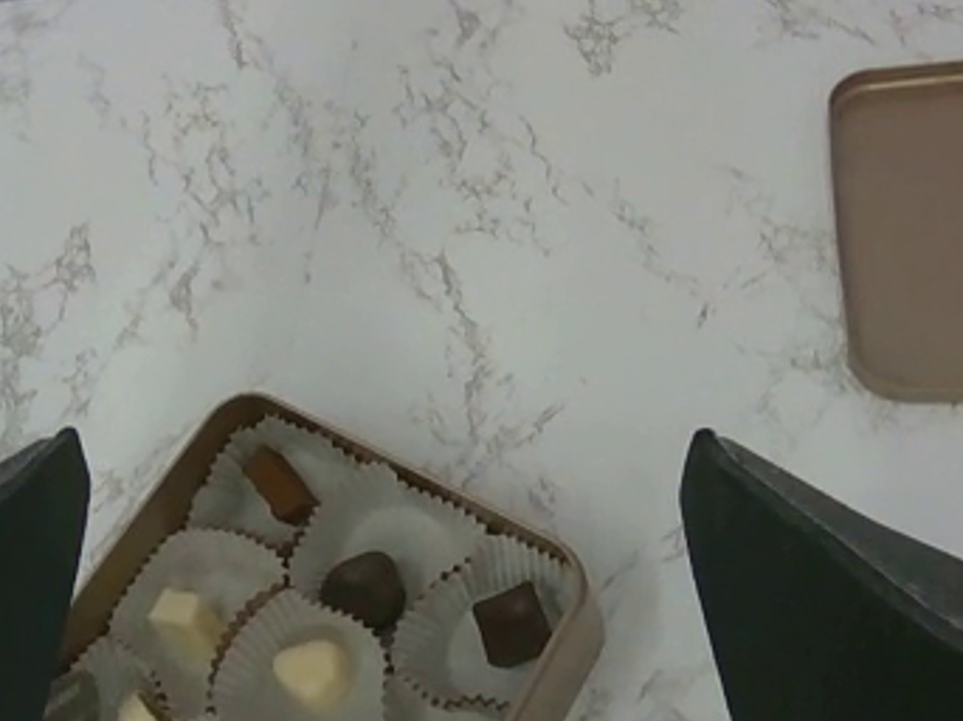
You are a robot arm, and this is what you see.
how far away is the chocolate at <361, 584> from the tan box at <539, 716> ~9.3 centimetres
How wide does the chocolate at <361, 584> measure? ~3.2 centimetres
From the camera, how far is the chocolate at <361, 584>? ~45.4 centimetres
